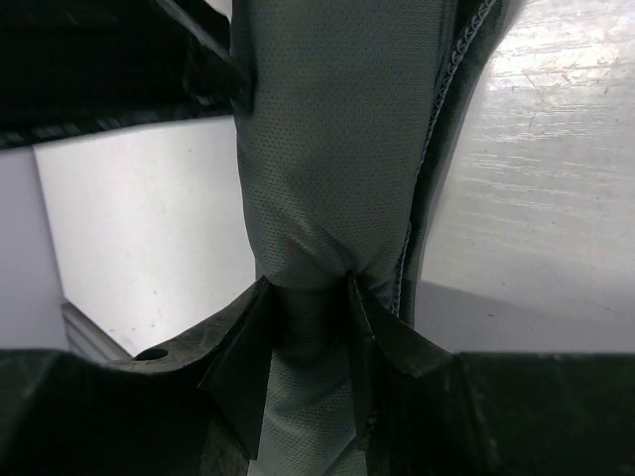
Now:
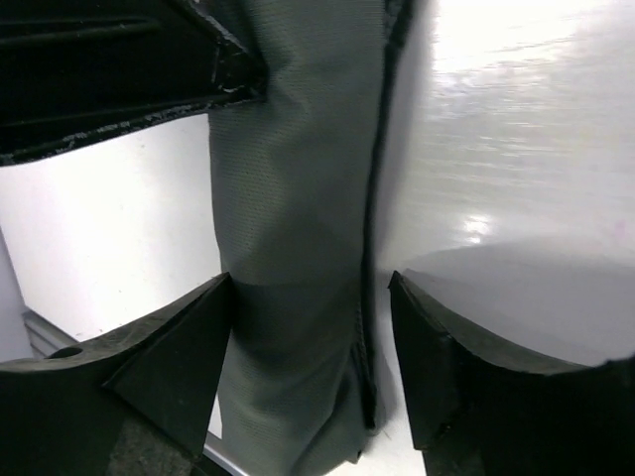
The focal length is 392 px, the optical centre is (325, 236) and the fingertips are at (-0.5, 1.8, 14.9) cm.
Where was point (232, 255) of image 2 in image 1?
[266, 257]
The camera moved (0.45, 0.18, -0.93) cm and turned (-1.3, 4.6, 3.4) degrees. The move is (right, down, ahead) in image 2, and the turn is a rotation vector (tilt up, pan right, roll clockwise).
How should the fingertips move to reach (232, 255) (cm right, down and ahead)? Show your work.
Same point in image 1: (266, 257)
Lens distortion: small
Corrected for the turn = (266, 257) rotated by (1.3, -4.6, -3.4) degrees = (235, 253)
Disparity in x = 235 - 232 = 3 px, too small to triangulate
Depth: about 13.8 cm
Right of the camera = (x - centre x) * depth / focal length = (232 - 325) * 13.8 / 392 = -3.3 cm
Down from the camera = (y - centre y) * depth / focal length = (255 - 236) * 13.8 / 392 = 0.7 cm
From the fingertips = (right, down, depth) - fingertips = (-3.3, 0.7, 13.8) - (-0.5, 1.8, 14.9) = (-2.8, -1.1, -1.1) cm
Between the fingers? maybe
